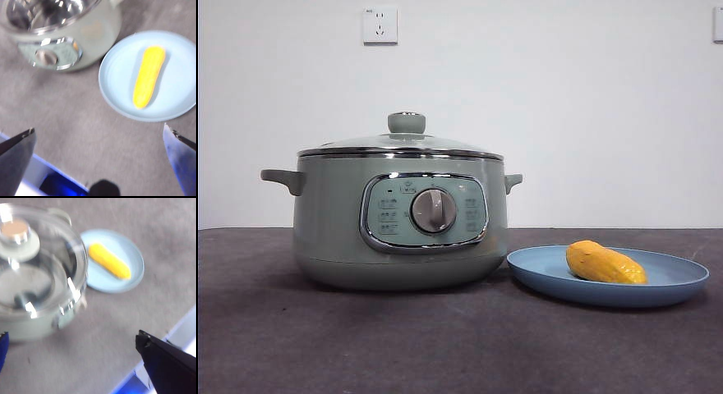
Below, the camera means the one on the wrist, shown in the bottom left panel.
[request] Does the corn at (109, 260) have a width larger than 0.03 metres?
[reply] yes
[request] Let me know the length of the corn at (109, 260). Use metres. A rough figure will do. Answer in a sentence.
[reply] The longest measurement of the corn at (109, 260) is around 0.13 metres.
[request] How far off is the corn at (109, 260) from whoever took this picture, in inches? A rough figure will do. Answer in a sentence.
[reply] Along the camera's viewing axis, the corn at (109, 260) is 19 inches out.
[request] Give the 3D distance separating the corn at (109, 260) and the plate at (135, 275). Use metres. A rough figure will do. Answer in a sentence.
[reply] Measured point to point, the corn at (109, 260) and the plate at (135, 275) are 0.08 metres apart.
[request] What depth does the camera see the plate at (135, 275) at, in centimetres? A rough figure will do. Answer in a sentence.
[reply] From where the picture was taken, the plate at (135, 275) is about 49 centimetres away.
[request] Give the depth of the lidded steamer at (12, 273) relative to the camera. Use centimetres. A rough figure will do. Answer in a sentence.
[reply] Looking through the camera, the lidded steamer at (12, 273) is about 42 centimetres away.
